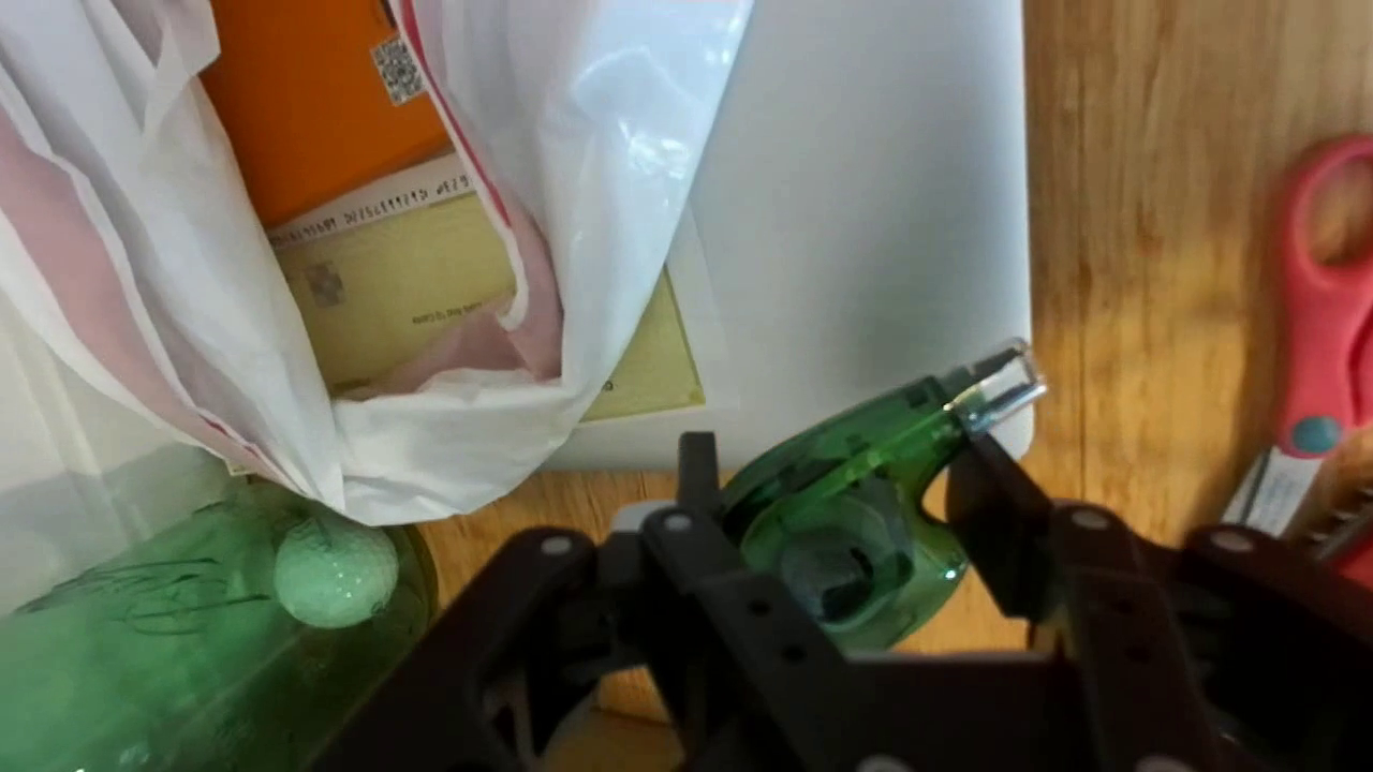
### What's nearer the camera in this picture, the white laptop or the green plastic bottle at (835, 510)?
The green plastic bottle.

